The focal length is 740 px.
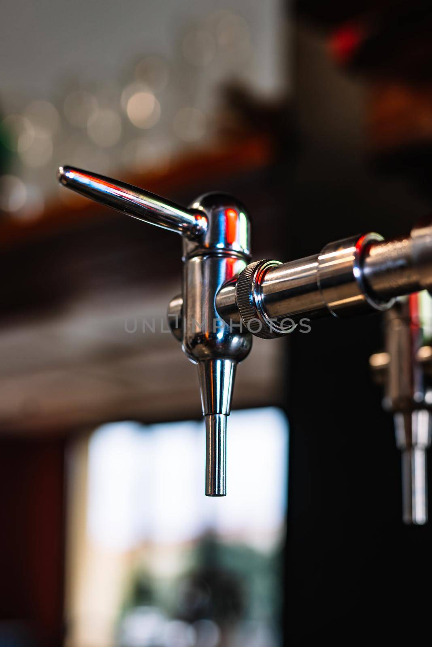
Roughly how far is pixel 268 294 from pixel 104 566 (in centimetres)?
477

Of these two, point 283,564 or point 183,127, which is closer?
point 283,564

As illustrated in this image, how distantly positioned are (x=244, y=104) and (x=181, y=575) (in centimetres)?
412

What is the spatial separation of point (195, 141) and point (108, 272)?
35 cm

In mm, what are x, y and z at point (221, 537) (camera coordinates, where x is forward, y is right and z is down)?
(4527, 32, 1315)

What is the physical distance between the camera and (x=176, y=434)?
4.50 meters

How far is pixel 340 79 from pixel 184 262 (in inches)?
26.8

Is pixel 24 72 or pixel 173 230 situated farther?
pixel 24 72

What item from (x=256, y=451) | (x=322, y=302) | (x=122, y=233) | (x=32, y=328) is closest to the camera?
(x=322, y=302)

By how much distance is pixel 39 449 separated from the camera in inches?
195

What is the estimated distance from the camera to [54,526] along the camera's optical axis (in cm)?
486

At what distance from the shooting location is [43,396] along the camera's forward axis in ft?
11.0

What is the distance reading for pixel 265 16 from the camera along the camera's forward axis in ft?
5.09

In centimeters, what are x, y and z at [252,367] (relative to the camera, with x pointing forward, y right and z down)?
(283, 14, 17)

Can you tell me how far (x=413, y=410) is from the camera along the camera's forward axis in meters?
0.44

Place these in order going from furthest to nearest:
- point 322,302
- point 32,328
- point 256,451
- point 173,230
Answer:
point 256,451 > point 32,328 > point 173,230 > point 322,302

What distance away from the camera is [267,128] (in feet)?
3.23

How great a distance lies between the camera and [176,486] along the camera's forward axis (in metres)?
4.57

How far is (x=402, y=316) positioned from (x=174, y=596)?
4.49 metres

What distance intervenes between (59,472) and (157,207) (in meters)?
4.80

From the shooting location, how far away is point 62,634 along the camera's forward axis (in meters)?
4.59

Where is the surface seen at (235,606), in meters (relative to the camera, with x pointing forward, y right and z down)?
(4.28, 0.11, 1.65)

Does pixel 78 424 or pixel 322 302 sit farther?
pixel 78 424
